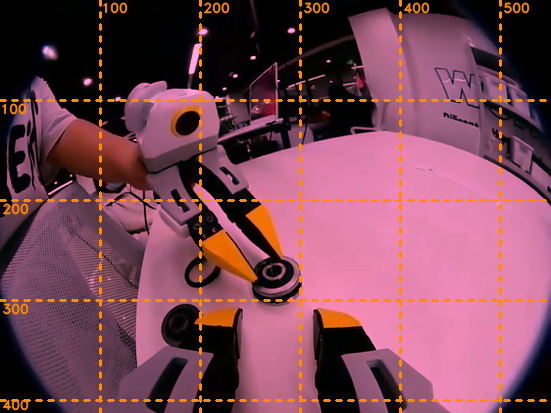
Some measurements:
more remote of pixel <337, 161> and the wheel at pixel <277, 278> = pixel <337, 161>
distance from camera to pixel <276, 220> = 24.6 cm
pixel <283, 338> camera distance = 11.1 cm
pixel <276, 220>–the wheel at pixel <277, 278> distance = 11.8 cm
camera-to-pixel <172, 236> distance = 26.6 cm
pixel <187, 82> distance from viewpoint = 279.5 cm
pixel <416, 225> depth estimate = 17.7 cm
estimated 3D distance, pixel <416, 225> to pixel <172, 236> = 35.7 cm
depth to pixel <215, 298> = 15.3 cm
